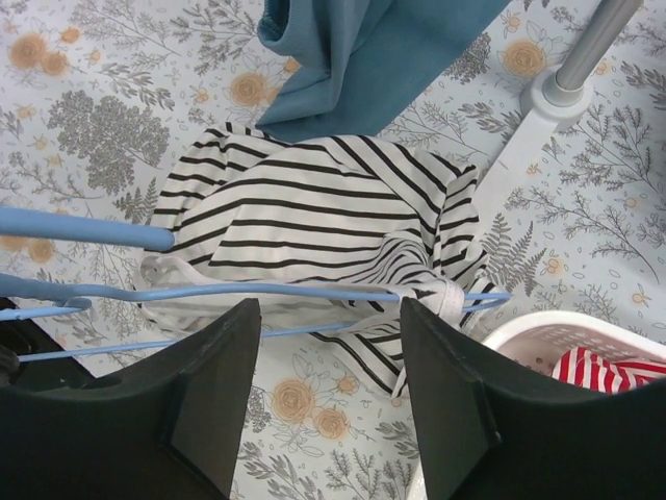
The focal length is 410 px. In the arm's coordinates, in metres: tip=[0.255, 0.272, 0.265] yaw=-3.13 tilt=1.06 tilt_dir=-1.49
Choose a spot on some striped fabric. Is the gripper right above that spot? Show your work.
Striped fabric: at (359, 210)
Going straight down, the gripper lands at: (363, 321)
Offset right in the image: about -0.001 m
Offset up in the image: about 0.100 m
Image right, in the arm's axes = (cos(yaw), sin(yaw)) = (cos(-3.13), sin(-3.13)) = (-1.000, -0.012)
Image up, in the arm's axes = (-sin(yaw), cos(yaw)) = (0.012, -1.000)
Move = offset right * image right + offset up * image up = -0.001 * (-1.000, -0.012) + 0.100 * (0.012, -1.000) = (0.002, -0.100) m
Goal = tip + move = (0.255, 0.272) + (0.002, -0.100) = (0.257, 0.172) m
Length of the move = sqrt(0.002^2 + (-0.100)^2) = 0.100 m
Lined up (within 0.02 m)? 0.100 >= 0.02, so no
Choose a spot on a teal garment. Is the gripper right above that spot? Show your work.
Teal garment: at (368, 54)
Going straight down, the gripper lands at: (363, 321)
Offset right in the image: about 0.010 m
Offset up in the image: about 0.274 m
Image right, in the arm's axes = (cos(yaw), sin(yaw)) = (cos(-3.13), sin(-3.13)) = (-1.000, -0.012)
Image up, in the arm's axes = (-sin(yaw), cos(yaw)) = (0.012, -1.000)
Move = offset right * image right + offset up * image up = 0.010 * (-1.000, -0.012) + 0.274 * (0.012, -1.000) = (-0.007, -0.274) m
Goal = tip + move = (0.255, 0.272) + (-0.007, -0.274) = (0.248, -0.002) m
Length of the move = sqrt((-0.007)^2 + (-0.274)^2) = 0.274 m
Lined up (within 0.02 m)? 0.274 >= 0.02, so no
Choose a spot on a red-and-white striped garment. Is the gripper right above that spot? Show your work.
Red-and-white striped garment: at (584, 369)
Going straight down, the gripper lands at: (363, 321)
Offset right in the image: about 0.156 m
Offset up in the image: about -0.035 m
Image right, in the arm's axes = (cos(yaw), sin(yaw)) = (cos(-3.13), sin(-3.13)) = (-1.000, -0.012)
Image up, in the arm's axes = (-sin(yaw), cos(yaw)) = (0.012, -1.000)
Move = offset right * image right + offset up * image up = 0.156 * (-1.000, -0.012) + (-0.035) * (0.012, -1.000) = (-0.156, 0.033) m
Goal = tip + move = (0.255, 0.272) + (-0.156, 0.033) = (0.099, 0.305) m
Length of the move = sqrt((-0.156)^2 + 0.033^2) = 0.159 m
Lined up (within 0.02 m)? 0.159 >= 0.02, so no
